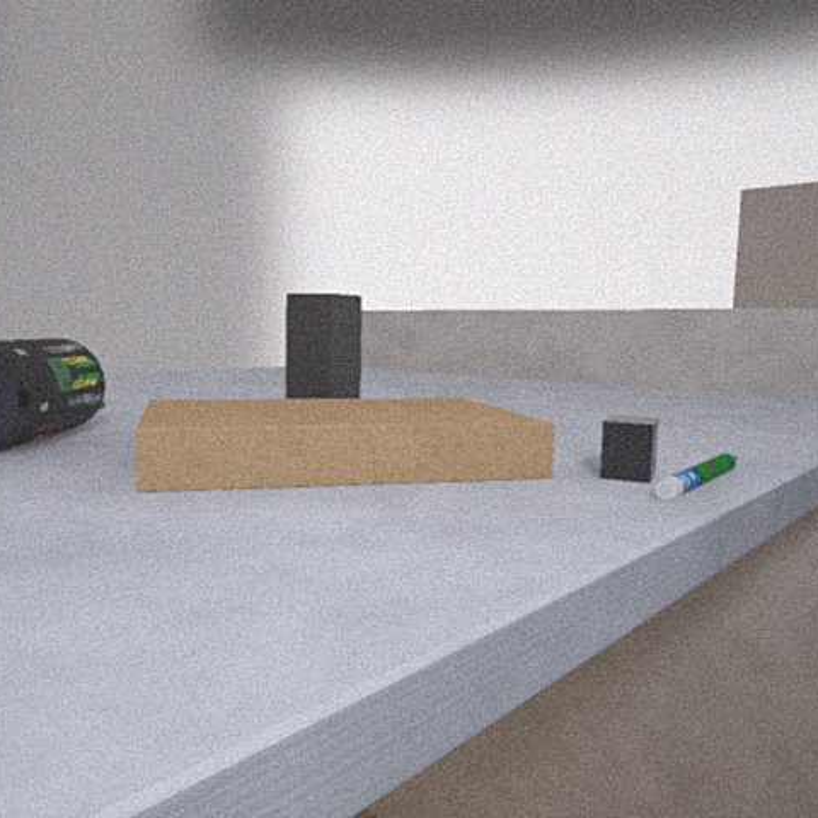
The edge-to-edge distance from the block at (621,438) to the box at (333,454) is 2.6 centimetres.
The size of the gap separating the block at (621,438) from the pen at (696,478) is 1.4 centimetres.
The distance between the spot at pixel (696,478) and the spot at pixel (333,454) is 17.8 centimetres.
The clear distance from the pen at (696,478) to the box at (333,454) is 5.6 centimetres.
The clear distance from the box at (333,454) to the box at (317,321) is 0.5 centimetres.
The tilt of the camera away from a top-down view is 84°.
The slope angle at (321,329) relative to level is 90°.
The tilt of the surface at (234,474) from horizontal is 90°.
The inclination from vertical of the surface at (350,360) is 0°.
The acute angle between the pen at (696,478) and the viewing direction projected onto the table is 37°.
